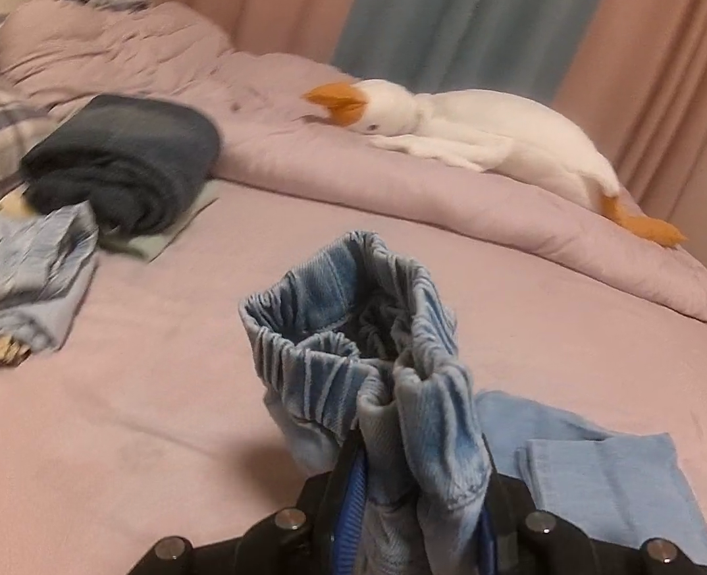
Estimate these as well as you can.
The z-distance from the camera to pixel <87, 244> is 0.314 metres.
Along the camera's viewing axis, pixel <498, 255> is 0.550 metres out.
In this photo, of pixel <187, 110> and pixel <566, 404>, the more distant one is pixel <187, 110>.
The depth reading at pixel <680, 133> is 1.183 metres.
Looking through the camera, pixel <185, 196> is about 0.386 metres away.
